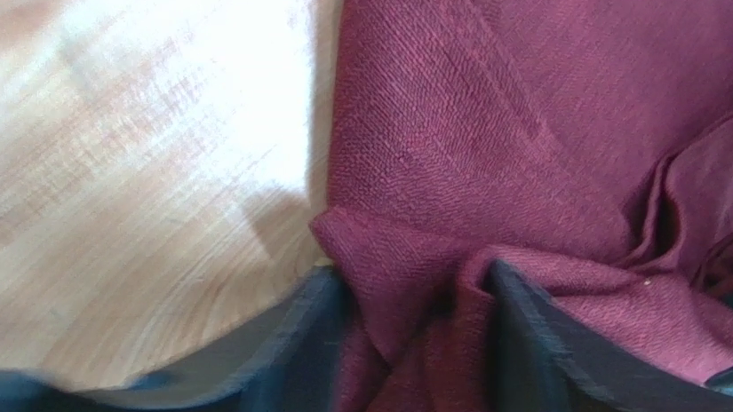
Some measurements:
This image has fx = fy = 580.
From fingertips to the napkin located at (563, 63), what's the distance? 0.084m.
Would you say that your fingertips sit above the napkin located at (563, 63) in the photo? No.
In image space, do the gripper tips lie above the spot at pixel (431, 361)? Yes.
